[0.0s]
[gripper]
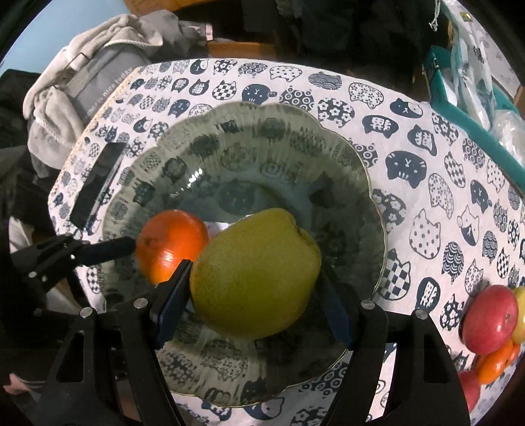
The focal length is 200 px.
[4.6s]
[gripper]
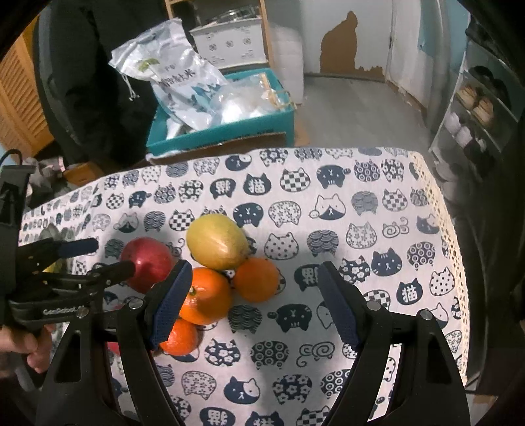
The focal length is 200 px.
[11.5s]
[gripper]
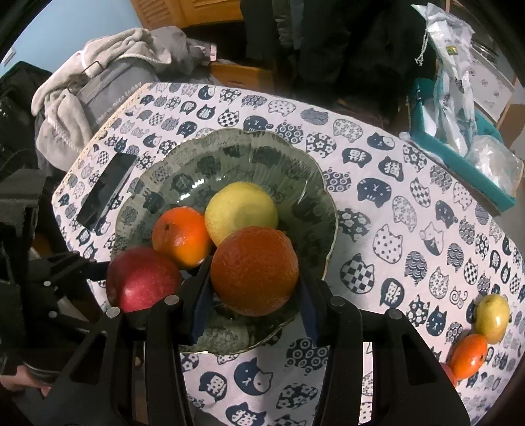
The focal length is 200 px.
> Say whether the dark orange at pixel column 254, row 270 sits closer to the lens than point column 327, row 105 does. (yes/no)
yes
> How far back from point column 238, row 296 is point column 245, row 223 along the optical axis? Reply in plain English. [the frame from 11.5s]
Depth difference is 8 centimeters.
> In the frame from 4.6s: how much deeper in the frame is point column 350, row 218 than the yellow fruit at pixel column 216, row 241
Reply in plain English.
Estimated 5 centimeters.
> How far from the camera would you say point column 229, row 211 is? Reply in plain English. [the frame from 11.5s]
Estimated at 17 centimeters.
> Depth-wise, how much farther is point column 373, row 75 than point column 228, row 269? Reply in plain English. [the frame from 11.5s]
Depth difference is 27 centimeters.
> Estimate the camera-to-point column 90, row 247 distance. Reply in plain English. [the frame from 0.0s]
12 centimeters.
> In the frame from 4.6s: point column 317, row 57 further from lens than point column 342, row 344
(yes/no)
yes
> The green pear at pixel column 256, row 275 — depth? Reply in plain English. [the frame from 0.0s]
9 centimeters from the camera.
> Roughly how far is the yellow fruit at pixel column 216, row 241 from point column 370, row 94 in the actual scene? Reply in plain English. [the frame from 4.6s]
It comes to 146 centimeters.
